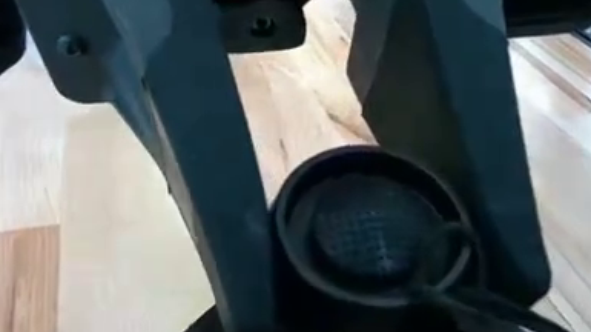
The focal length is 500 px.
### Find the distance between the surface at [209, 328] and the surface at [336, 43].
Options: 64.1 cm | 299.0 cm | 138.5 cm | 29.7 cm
29.7 cm

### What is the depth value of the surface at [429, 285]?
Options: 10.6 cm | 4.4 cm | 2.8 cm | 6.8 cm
6.8 cm

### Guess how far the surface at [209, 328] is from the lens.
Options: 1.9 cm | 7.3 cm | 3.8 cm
7.3 cm

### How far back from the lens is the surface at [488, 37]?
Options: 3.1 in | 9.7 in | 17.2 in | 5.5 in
3.1 in

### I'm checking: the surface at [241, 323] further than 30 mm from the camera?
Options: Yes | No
Yes

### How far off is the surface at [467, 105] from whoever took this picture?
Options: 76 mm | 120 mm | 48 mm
76 mm

